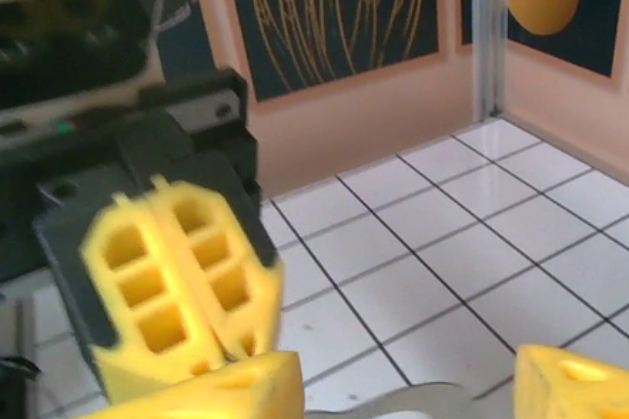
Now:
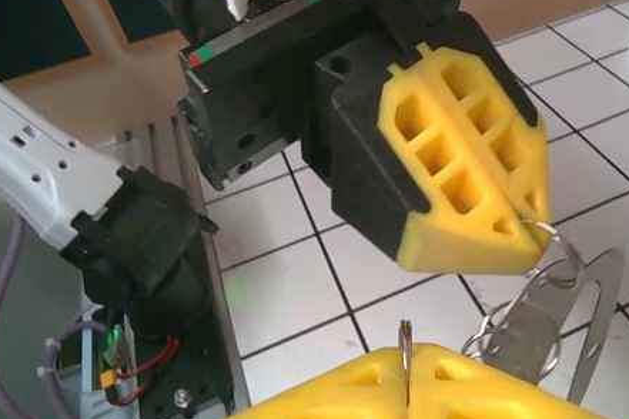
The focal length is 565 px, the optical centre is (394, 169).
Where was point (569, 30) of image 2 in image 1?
[415, 158]
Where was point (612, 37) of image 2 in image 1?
[452, 164]
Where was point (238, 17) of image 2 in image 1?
moved
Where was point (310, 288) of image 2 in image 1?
out of view
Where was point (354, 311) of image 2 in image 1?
out of view
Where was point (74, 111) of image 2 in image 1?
out of view
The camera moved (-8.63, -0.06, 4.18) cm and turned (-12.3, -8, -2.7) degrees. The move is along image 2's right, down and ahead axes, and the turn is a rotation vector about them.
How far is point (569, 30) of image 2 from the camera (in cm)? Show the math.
Match in image 1: (415, 158)
Lens distortion: small
Corrected for the turn = (415, 158) rotated by (12.3, 8, 2.7) degrees = (500, 36)
Shift in x = 500 - 569 = -69 px
Pixels from centre = 500 - 394 = 106 px
Depth = (focal length * move right - pixels from centre * move ahead) / shift = (565 * (-8.63) - 106 * 4.18) / (-69) = (-4875.95 - 443.08) / (-69) = -5319.03 / (-69) = 77.1 cm
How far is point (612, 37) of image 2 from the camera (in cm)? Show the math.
Match in image 1: (452, 164)
Lens distortion: small
Corrected for the turn = (452, 164) rotated by (12.3, 8, 2.7) degrees = (539, 44)
Shift in x = 539 - 612 = -73 px
Pixels from centre = 539 - 394 = 145 px
Depth = (focal length * move right - pixels from centre * move ahead) / shift = (565 * (-8.63) - 145 * 4.18) / (-73) = (-4875.95 - 606.1) / (-73) = -5482.05 / (-73) = 75.1 cm
